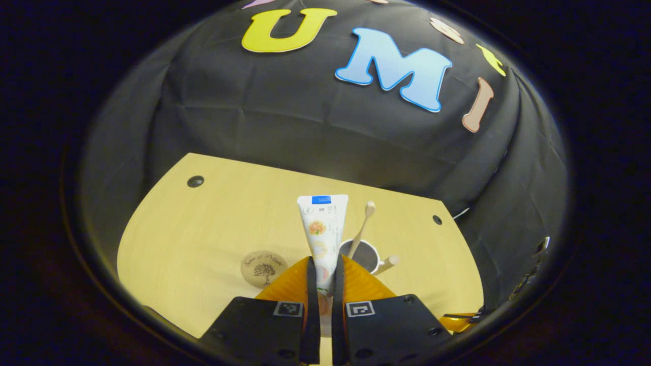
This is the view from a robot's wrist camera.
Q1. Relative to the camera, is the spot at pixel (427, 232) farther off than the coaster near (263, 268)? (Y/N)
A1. Y

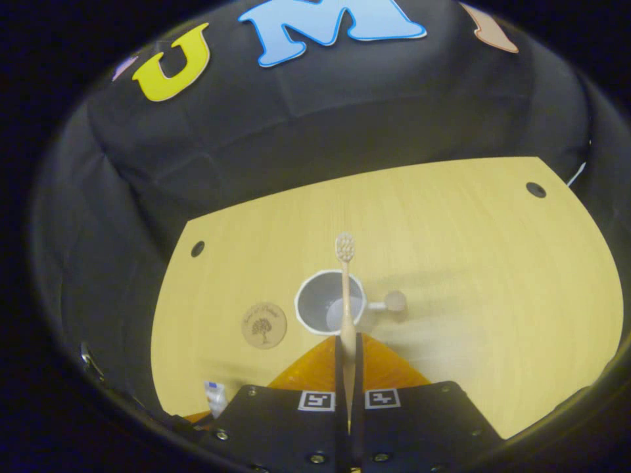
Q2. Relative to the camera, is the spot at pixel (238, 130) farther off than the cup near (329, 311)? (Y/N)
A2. Y

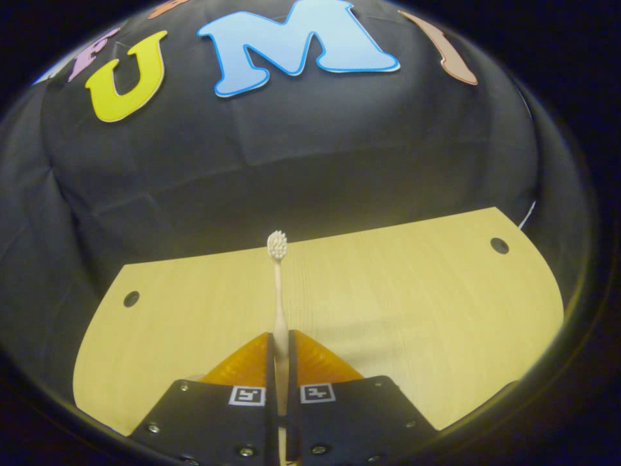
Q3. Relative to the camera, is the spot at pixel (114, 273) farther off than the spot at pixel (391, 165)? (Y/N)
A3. Y

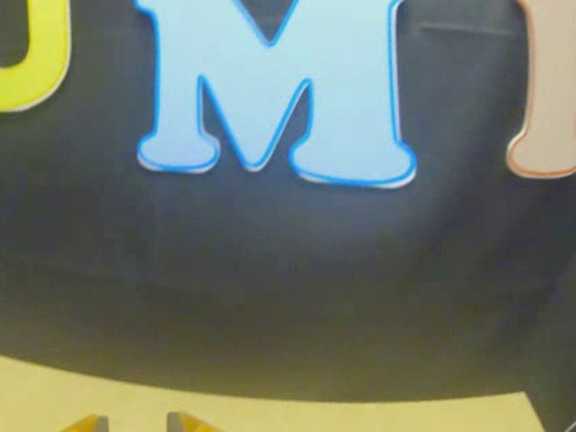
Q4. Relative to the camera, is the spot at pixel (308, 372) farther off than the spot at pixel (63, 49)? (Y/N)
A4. Y

